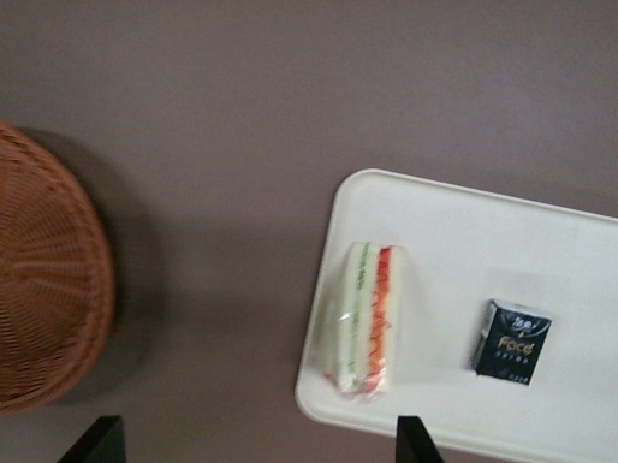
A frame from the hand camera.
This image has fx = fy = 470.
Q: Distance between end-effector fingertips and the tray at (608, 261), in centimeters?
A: roughly 40.9 centimetres
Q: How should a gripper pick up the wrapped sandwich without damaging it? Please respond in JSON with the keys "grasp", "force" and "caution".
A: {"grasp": "Close the fingers across the narrow width of the sandwich, near the middle of its length.", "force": "gentle", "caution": "The sandwich appears soft and its clear wrapping may slip, so avoid squeezing it and lift it slowly."}
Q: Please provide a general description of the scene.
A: A white tray with rounded corners rests on a plain grey-brown surface, holding a wrapped sandwich and a small dark packet with printed lettering. A round, brown woven basket is partly visible at the left edge. Two black gripper fingers appear at the bottom of the view.
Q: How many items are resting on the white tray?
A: Two items.
